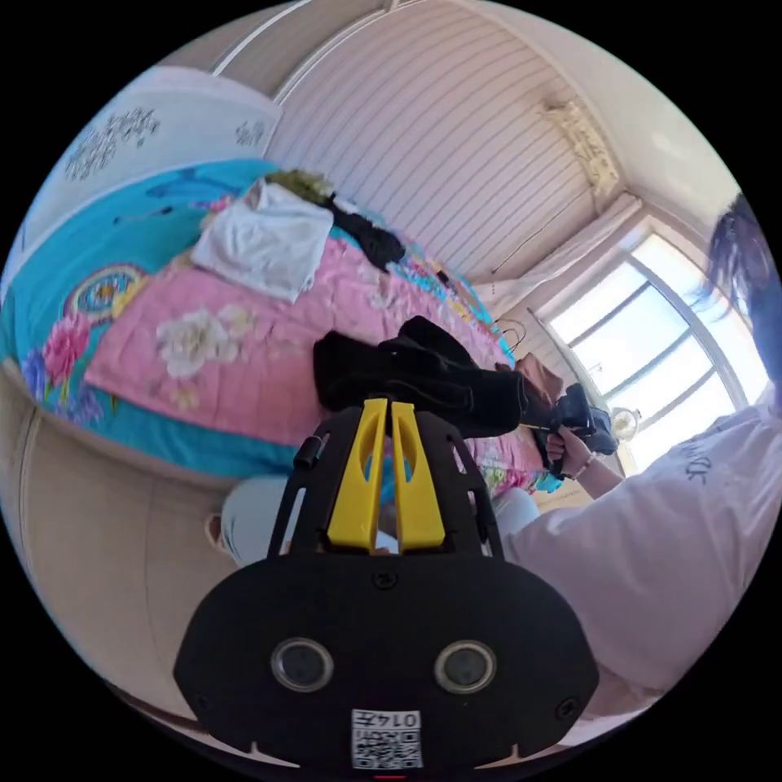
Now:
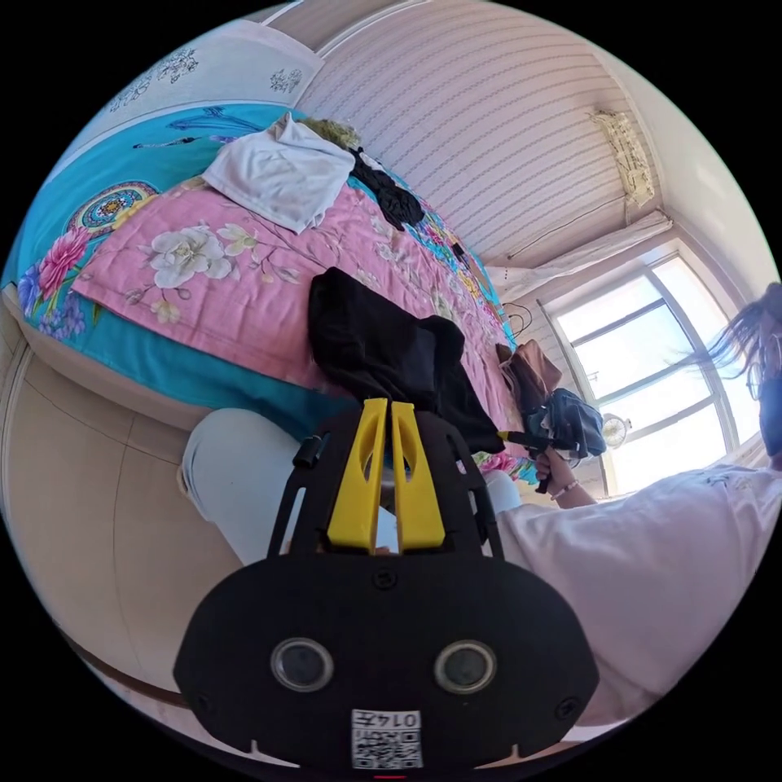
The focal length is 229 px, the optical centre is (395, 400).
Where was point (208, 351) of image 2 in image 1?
[233, 431]
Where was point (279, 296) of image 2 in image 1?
[287, 369]
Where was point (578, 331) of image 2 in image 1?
[573, 332]
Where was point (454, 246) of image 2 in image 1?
[439, 273]
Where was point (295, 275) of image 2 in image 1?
[298, 345]
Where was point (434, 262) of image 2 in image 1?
[423, 297]
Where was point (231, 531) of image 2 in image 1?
hidden
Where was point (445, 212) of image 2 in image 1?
[424, 240]
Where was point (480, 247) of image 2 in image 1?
[463, 267]
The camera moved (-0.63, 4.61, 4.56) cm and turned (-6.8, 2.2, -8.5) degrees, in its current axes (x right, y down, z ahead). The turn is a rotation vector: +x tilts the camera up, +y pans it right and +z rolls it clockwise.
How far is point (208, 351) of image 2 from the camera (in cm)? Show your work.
Same point in image 1: (233, 431)
Lens distortion: too large to triangulate
Depth ≈ 27.8 cm
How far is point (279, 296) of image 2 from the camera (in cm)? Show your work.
Same point in image 1: (287, 369)
Lens distortion: too large to triangulate
Depth ≈ 36.2 cm
